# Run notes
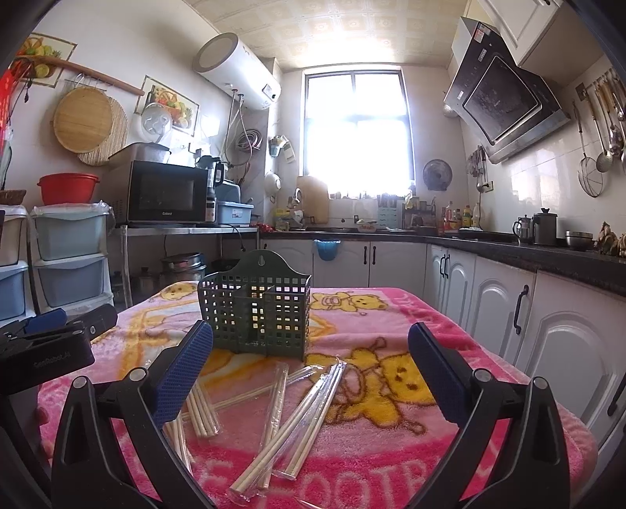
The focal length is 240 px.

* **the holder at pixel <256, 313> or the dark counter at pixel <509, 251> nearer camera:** holder
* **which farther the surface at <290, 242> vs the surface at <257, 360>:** surface at <290, 242>
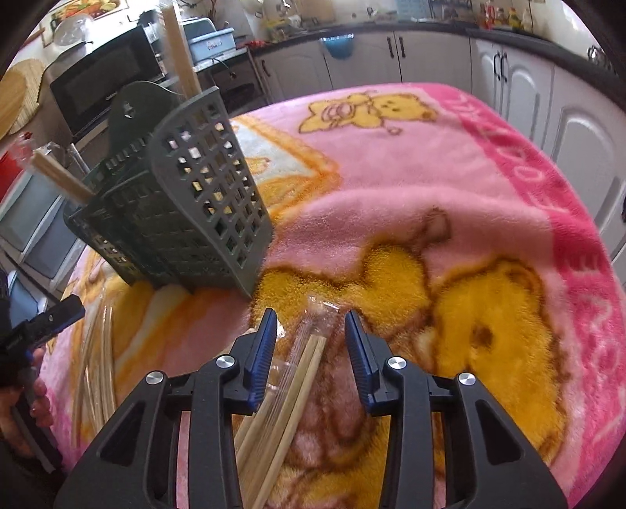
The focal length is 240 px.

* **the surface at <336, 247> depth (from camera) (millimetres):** 164
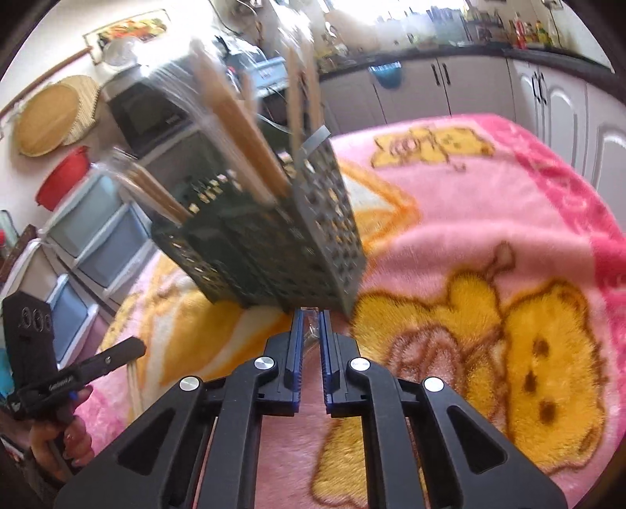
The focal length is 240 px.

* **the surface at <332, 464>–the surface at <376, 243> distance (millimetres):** 185
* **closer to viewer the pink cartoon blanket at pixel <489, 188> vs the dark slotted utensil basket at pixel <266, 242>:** dark slotted utensil basket
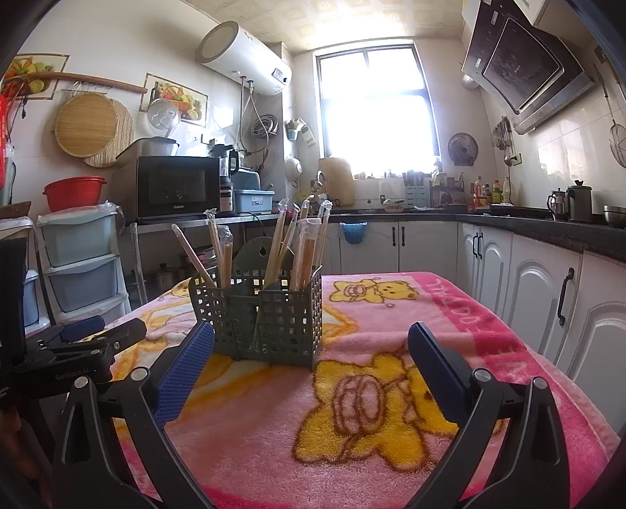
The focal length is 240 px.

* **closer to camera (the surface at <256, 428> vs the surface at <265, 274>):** surface at <256, 428>
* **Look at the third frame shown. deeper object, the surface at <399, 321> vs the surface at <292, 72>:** surface at <399, 321>
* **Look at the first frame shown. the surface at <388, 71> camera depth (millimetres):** 2039
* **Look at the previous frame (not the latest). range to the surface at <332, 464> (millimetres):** 104
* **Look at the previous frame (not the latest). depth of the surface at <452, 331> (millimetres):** 135
